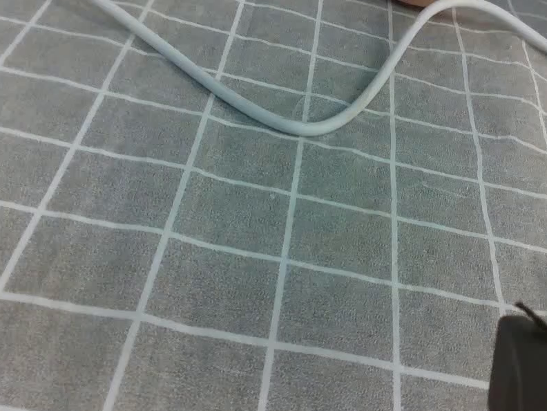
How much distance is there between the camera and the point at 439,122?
34.0 centimetres

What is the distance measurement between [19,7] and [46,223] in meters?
0.136

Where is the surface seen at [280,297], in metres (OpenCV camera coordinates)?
(0.003, 0.035, 0.234)

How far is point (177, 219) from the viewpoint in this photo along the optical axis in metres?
0.247

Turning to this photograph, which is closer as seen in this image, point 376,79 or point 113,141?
point 113,141

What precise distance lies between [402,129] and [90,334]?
194 mm

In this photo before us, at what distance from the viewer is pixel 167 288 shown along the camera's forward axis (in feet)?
0.738

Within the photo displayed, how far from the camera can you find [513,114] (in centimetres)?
36.3

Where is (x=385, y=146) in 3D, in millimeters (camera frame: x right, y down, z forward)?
(57, -30, 315)

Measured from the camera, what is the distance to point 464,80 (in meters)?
0.376

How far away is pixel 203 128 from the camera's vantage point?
0.942ft

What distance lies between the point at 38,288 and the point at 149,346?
0.135 feet

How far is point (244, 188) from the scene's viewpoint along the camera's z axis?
268 millimetres

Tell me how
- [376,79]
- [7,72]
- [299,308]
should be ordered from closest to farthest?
[299,308]
[7,72]
[376,79]

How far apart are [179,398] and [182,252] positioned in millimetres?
57

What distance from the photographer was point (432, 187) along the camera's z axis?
302 millimetres

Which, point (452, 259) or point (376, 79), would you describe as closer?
point (452, 259)
